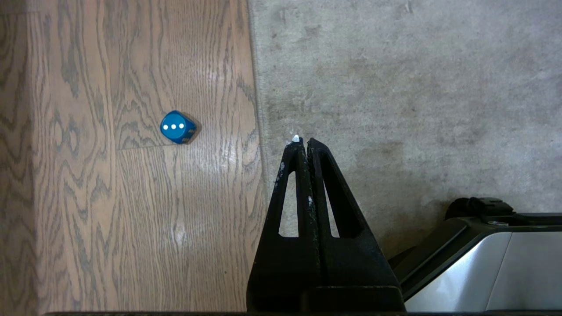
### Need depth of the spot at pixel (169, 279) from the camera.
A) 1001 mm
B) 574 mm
B) 574 mm

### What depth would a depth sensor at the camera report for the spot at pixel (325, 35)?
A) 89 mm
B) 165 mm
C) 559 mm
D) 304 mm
C) 559 mm

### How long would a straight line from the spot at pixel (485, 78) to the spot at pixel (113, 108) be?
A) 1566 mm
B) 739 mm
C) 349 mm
B) 739 mm

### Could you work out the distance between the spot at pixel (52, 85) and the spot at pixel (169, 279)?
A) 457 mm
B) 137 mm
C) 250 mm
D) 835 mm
A) 457 mm

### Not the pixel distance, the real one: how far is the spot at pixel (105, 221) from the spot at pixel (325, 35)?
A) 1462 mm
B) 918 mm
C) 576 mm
C) 576 mm

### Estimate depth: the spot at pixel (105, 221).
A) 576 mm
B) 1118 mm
A) 576 mm

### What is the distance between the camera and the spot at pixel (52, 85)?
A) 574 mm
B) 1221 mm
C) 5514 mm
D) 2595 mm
A) 574 mm

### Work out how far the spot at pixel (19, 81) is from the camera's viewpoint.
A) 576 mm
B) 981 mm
A) 576 mm

